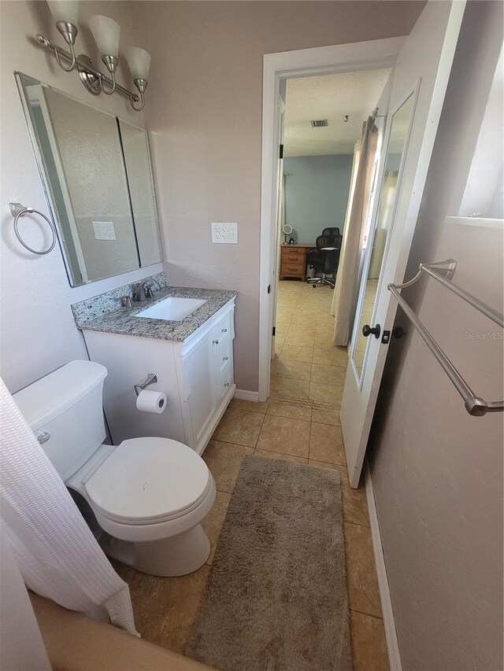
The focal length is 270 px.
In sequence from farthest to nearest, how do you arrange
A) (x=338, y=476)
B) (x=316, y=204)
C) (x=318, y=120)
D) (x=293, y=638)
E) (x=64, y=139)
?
1. (x=316, y=204)
2. (x=318, y=120)
3. (x=338, y=476)
4. (x=64, y=139)
5. (x=293, y=638)

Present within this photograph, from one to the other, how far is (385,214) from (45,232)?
158 centimetres

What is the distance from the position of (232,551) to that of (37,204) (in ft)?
5.59

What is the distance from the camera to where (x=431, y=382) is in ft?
2.87

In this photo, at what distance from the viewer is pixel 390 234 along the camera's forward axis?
3.82 feet

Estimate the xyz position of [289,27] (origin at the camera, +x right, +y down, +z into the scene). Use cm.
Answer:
(19, -154, 134)

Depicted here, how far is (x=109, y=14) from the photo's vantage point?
4.39 ft

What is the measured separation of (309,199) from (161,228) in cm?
479

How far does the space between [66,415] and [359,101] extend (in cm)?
357

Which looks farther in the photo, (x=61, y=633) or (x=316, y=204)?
(x=316, y=204)

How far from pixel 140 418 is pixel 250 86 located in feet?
6.27

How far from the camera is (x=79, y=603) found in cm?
78

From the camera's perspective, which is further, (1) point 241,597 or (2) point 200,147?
(2) point 200,147

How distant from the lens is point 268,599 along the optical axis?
1.06m

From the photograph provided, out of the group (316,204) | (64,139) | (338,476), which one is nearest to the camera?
(64,139)

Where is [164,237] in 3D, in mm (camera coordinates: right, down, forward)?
(-617, -686, 1892)

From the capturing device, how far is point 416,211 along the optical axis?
936 millimetres

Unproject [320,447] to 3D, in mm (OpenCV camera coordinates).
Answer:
(447, 733, 1765)

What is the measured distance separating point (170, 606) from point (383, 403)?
4.12ft

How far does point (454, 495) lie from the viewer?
68cm

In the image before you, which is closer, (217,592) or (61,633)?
(61,633)

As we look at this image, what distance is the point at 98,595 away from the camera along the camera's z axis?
2.55 feet

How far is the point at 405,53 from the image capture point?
1159 millimetres
